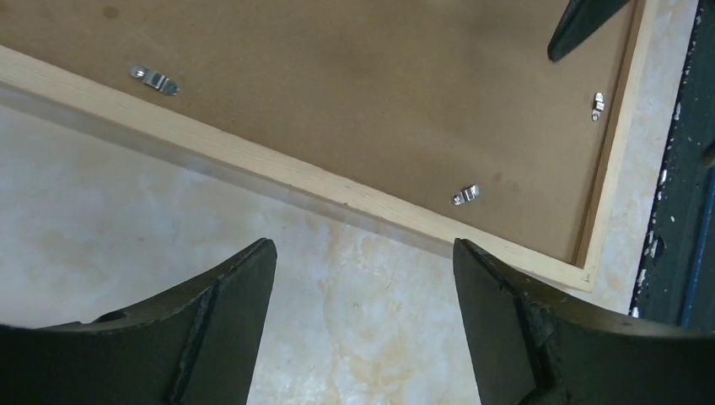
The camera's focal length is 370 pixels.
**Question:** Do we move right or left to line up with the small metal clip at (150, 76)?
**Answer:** left

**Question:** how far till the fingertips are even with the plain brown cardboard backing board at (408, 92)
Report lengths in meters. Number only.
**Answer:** 0.117

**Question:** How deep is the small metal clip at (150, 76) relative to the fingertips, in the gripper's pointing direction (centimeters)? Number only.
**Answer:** 7.9

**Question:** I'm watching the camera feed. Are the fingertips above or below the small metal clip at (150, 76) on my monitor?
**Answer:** below

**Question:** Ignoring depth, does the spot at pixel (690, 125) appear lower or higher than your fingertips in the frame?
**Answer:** higher

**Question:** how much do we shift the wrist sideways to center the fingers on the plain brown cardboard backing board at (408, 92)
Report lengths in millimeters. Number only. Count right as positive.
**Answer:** 28

